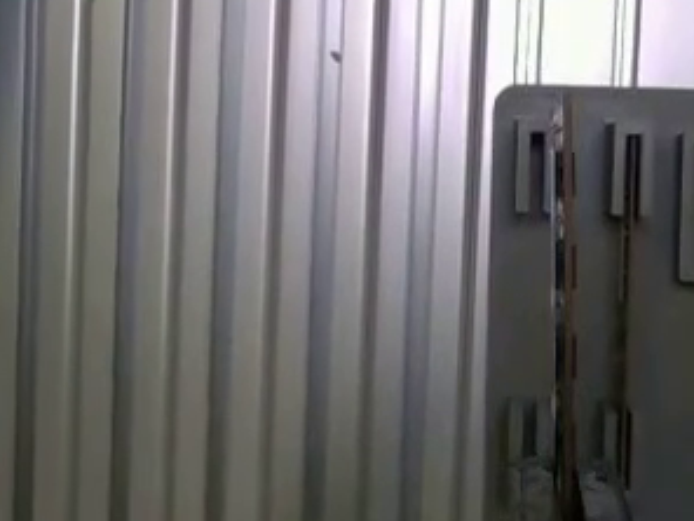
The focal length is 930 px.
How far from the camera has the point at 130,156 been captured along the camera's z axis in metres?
0.389

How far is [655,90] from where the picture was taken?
1.137 feet

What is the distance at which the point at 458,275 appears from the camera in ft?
1.221

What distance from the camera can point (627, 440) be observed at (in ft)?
1.143

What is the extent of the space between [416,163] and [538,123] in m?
0.052

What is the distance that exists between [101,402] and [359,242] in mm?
123

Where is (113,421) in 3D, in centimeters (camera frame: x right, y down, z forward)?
(-9.3, 6.5, 40.2)

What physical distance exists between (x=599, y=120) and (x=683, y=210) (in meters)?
0.048

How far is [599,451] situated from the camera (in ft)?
1.168

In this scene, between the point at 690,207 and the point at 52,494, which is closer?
the point at 690,207

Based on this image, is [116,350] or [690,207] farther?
[116,350]

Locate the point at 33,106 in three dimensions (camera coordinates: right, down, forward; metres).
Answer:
(-0.125, -0.063, 0.395)

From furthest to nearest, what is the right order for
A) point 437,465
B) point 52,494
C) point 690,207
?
point 52,494 > point 437,465 > point 690,207

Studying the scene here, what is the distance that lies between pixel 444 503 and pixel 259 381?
0.090 m

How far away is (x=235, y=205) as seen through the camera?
0.384 metres

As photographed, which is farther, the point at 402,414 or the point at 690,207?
the point at 402,414

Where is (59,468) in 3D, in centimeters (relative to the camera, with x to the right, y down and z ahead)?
(-11.5, 8.4, 40.4)

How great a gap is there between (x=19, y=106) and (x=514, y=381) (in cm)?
22.7

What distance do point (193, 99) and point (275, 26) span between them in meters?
0.044

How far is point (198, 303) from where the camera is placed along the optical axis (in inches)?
15.35

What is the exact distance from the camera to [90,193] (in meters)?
0.392

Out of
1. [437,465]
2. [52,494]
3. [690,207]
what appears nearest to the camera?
[690,207]

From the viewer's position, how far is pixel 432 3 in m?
0.364
